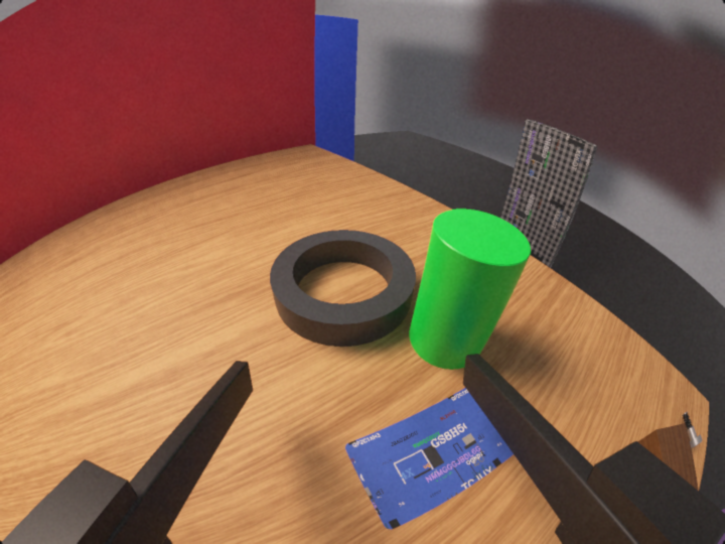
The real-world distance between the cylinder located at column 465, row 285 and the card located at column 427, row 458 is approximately 9 cm.
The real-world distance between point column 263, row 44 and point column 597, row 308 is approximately 68 cm.
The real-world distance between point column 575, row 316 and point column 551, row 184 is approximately 133 cm.
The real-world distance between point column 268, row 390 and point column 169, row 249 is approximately 22 cm.
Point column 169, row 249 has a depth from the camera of 27 cm.
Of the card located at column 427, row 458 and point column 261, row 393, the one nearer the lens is the card located at column 427, row 458.
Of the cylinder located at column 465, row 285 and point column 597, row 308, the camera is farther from point column 597, row 308.
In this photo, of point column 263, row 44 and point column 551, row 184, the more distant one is point column 551, row 184.
